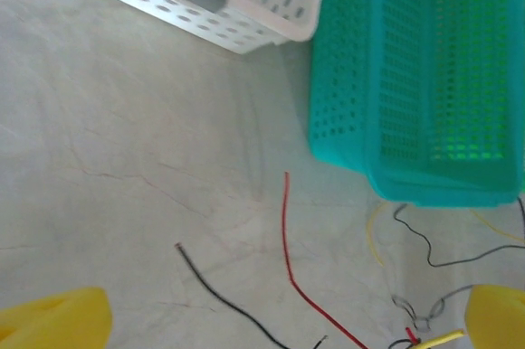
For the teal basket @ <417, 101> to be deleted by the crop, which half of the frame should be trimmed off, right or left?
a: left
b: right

b

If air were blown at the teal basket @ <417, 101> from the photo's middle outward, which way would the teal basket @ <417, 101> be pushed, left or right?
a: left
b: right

b

